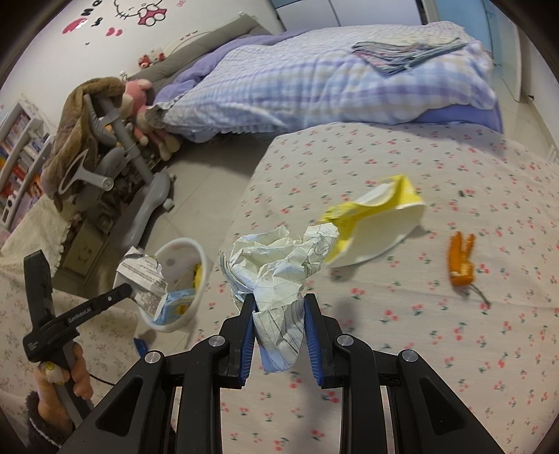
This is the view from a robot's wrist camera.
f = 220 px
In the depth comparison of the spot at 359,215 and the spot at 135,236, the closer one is the spot at 359,215.
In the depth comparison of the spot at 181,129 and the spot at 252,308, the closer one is the spot at 252,308.
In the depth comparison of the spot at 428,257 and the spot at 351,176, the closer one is the spot at 428,257.
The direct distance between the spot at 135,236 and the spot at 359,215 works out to 113 centimetres.
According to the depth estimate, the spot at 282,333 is 10 centimetres from the camera.
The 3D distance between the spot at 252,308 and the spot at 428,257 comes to 20 centimetres.
